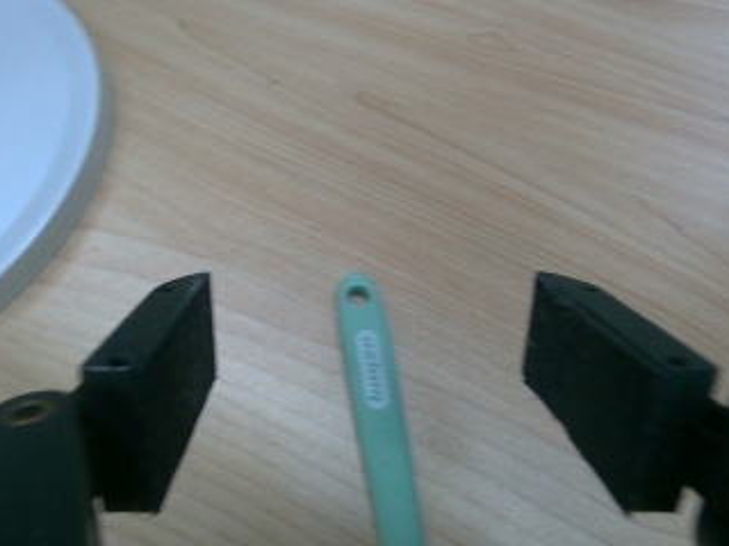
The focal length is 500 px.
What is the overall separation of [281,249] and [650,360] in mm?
125

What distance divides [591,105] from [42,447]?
22.4 cm

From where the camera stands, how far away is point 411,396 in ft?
0.508

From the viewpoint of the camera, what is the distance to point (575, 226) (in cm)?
18.6

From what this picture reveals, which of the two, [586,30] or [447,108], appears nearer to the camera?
[447,108]

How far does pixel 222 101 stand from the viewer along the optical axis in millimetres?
201

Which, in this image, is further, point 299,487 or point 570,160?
point 570,160

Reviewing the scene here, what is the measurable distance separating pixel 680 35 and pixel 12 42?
0.293 meters

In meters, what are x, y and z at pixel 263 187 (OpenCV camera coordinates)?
(-0.038, -0.032, 0.184)

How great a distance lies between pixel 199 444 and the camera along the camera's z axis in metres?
0.145

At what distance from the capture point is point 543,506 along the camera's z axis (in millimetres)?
145

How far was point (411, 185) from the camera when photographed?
0.620 feet

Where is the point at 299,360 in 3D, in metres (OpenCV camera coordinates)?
(-0.021, 0.028, 0.157)

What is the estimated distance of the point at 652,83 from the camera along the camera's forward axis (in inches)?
8.67

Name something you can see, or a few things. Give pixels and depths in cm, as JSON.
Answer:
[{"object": "slim green handle", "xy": [377, 394], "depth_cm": 14.7}]

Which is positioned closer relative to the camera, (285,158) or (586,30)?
(285,158)

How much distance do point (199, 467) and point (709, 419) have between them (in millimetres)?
125

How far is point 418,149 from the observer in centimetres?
19.7
